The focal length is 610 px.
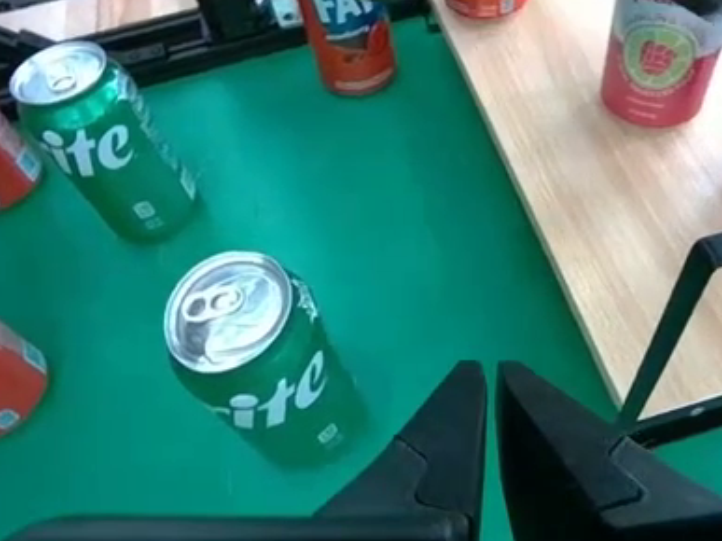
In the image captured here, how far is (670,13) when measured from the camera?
29.7cm

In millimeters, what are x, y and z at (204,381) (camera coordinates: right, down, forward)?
(-59, 43, 243)

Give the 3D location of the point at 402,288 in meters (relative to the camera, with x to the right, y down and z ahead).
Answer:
(0.027, 0.011, 0.389)

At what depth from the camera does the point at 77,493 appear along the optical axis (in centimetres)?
35.3

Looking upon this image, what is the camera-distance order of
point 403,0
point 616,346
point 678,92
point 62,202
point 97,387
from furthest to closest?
point 403,0 > point 62,202 > point 97,387 > point 678,92 > point 616,346

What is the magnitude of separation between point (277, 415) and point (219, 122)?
1.044 ft

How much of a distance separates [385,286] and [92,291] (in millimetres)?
200

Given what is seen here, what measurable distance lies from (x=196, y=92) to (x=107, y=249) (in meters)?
0.168

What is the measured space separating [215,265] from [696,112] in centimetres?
29.7

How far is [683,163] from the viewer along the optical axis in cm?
34.6

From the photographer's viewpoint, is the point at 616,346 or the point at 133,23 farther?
the point at 133,23

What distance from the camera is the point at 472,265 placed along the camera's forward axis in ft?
1.271

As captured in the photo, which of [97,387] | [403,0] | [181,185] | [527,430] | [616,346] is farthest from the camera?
[403,0]

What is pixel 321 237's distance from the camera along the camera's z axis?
1.394 feet

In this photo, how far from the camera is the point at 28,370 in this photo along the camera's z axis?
14.94 inches

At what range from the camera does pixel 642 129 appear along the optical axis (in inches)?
14.46

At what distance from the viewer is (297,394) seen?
0.265m

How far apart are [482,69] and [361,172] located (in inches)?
4.47

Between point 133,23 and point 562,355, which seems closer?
point 562,355

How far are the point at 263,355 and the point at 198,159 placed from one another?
0.293m

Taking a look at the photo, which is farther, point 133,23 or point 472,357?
point 133,23

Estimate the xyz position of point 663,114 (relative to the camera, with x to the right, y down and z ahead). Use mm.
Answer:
(182, -94, 348)

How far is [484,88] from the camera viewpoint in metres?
0.417
